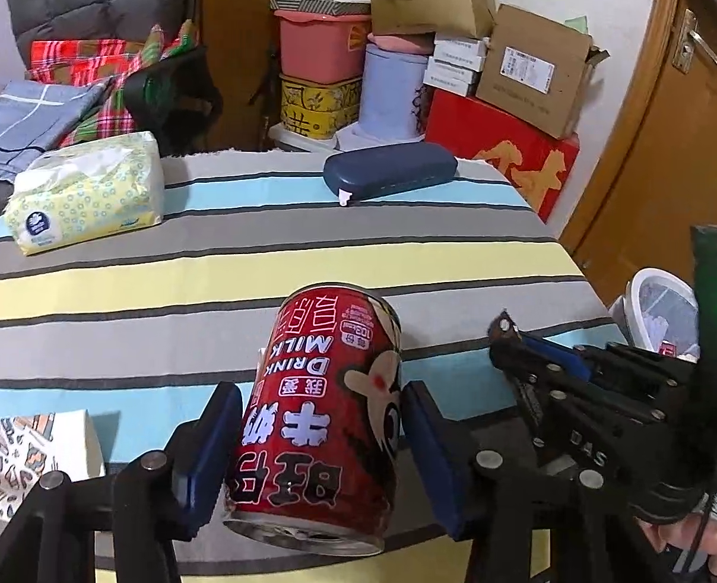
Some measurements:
Checking: how far is the point at <483, 225> from my camera right now? Give it in inches. The point at <483, 225> sits about 12.8 inches away.
What's the camera depth reading for the point at <98, 250>? Give it in inches. Roughly 9.1 inches.
Estimate the real-world distance between the point at <98, 250> and the point at <298, 12>. Give it in inches. Straight line: 33.1 inches.
is the point at <611, 291> nearer to camera compared to the point at <602, 109> Nope
Distance of the point at <298, 12> from the lens? Give it in inches. I'd estimate 28.3 inches.
How far is the point at <602, 109> from the point at <483, 225>? Give it in inches. Around 31.5 inches.
Which sits closer to the camera, the point at <11, 269> or the point at <217, 538>, in this frame? It's the point at <217, 538>.
